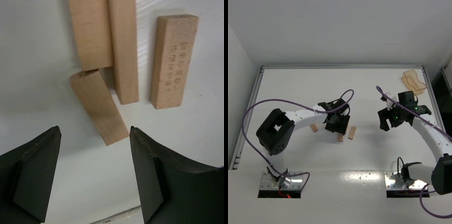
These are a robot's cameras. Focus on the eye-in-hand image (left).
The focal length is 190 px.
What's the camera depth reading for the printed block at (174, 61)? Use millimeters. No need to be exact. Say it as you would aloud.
One hundred forty-six millimetres
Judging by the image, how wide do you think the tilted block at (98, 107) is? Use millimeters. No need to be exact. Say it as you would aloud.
Twenty-four millimetres
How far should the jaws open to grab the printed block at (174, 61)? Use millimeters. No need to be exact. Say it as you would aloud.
Twenty-eight millimetres
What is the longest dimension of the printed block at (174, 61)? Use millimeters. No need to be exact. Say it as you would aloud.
Seventy-five millimetres
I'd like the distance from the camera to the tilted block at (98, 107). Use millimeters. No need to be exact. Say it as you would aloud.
One hundred fifty-eight millimetres
